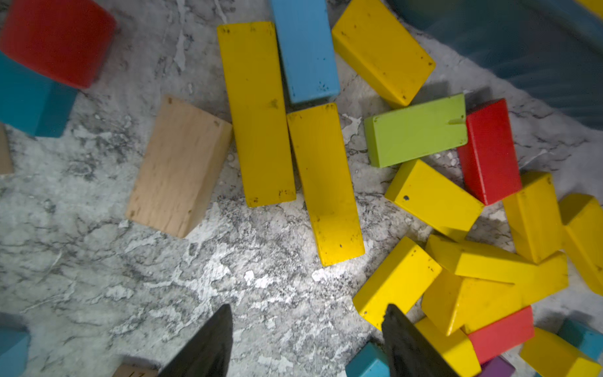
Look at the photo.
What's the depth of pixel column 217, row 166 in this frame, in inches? About 4.8 inches.
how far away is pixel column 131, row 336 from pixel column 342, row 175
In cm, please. approx 16.7 centimeters
